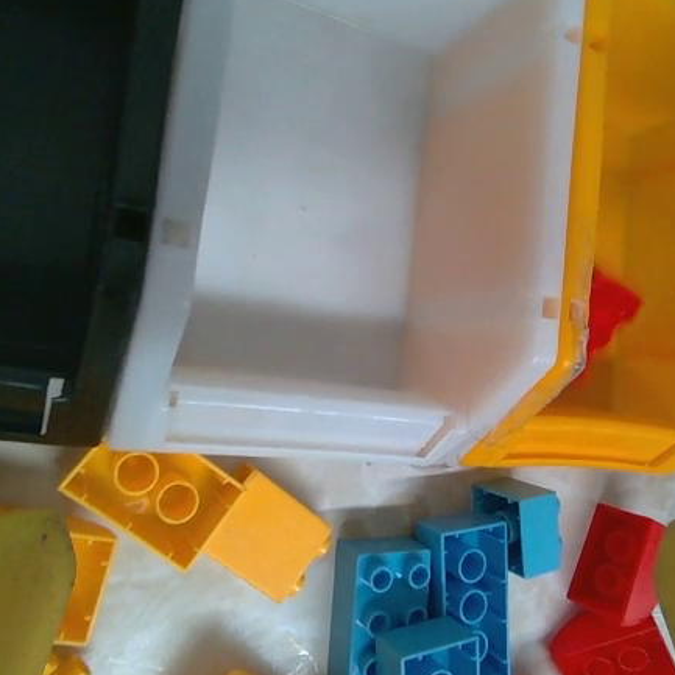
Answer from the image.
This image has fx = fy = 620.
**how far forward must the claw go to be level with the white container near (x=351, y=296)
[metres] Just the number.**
0.153

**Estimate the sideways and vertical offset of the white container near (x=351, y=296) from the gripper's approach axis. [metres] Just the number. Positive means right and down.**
(-0.006, 0.026)

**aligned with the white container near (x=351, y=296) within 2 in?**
Yes.

